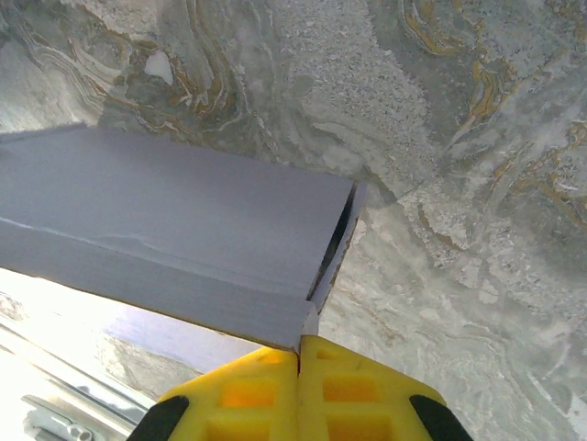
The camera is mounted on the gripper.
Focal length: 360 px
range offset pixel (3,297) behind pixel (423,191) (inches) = 5.4
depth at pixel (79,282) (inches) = 3.7
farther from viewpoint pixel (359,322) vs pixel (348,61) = pixel (359,322)
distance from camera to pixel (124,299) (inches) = 3.6
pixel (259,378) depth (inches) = 2.8
